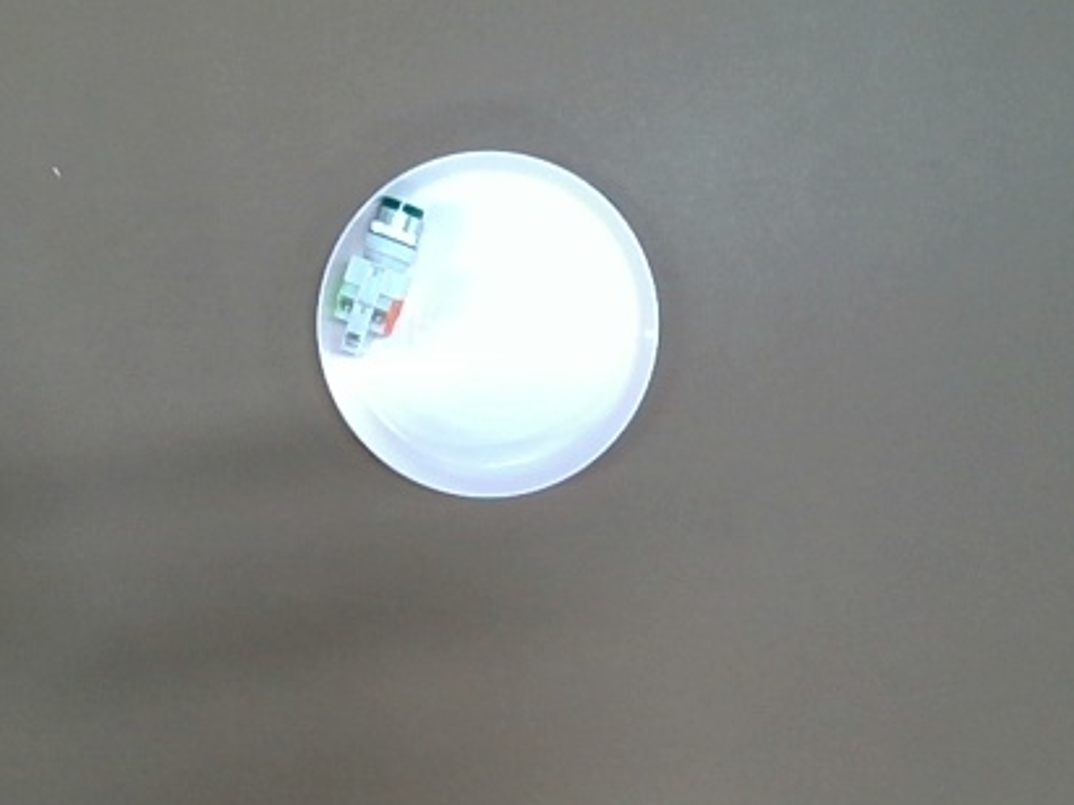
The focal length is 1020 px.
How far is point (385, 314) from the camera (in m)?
0.53
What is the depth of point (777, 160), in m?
0.54
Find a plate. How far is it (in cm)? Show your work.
Position in the image: (513, 369)
Edges: (487, 152), (487, 495)
Span in the image = 495 - 152 = 343 px
Real span: about 18.4 cm
Depth = focal length * real span / span in the image = 1020 * 18.4 / 343 = 54.7 cm
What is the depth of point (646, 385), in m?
0.55
